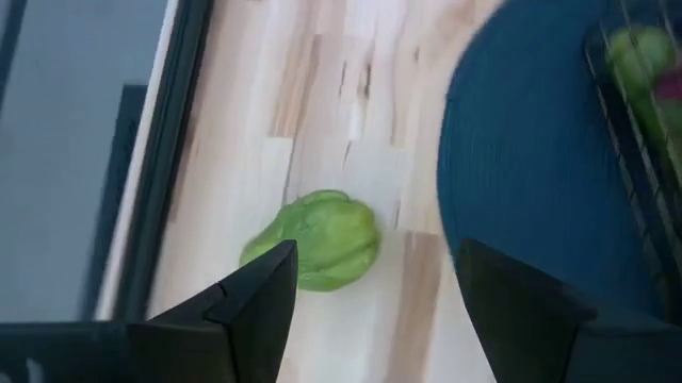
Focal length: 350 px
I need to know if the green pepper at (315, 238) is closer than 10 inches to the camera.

yes

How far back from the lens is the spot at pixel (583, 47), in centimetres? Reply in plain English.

In camera coordinates, the spot at pixel (583, 47) has a depth of 25.7 centimetres.

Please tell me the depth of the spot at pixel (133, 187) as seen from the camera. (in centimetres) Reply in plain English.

The spot at pixel (133, 187) has a depth from the camera of 28.4 centimetres.

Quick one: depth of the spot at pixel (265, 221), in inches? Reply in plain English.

The range from the camera to the spot at pixel (265, 221) is 11.0 inches.

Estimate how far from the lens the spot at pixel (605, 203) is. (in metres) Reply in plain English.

Measured from the camera, the spot at pixel (605, 203) is 0.245 metres away.

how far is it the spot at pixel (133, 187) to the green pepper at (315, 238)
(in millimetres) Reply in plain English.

Straight-line distance, the spot at pixel (133, 187) to the green pepper at (315, 238): 174 millimetres.

